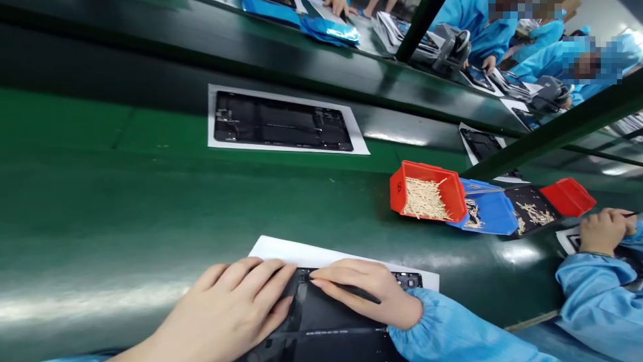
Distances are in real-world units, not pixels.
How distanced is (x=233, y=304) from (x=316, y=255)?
11.1cm

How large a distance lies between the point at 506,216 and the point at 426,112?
0.464 meters

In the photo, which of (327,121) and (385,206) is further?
(327,121)

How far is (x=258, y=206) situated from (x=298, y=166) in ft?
0.381

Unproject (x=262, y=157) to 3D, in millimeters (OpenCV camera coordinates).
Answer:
(-92, -48, 388)

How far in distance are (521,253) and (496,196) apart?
0.577 feet

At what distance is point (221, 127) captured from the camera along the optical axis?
0.423 meters

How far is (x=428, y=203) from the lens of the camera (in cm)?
35.1

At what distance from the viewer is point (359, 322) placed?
228 mm

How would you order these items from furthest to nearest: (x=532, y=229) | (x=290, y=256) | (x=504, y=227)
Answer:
(x=532, y=229) → (x=504, y=227) → (x=290, y=256)

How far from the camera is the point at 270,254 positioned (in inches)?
10.81

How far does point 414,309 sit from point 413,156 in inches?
16.24

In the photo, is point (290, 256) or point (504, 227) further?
point (504, 227)

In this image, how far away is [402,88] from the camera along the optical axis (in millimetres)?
860

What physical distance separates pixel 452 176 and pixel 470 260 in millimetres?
211

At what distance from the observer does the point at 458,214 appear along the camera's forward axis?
1.046 feet

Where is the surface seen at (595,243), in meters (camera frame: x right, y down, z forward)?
(0.609, 0.177, 0.326)

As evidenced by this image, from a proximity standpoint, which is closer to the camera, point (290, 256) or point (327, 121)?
point (290, 256)

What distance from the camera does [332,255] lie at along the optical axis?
277mm

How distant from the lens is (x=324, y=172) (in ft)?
1.268

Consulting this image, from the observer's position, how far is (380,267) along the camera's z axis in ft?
0.716

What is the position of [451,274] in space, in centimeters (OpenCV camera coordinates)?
(21.4, 20.5, 28.8)

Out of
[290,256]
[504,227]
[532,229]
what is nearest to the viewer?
[290,256]
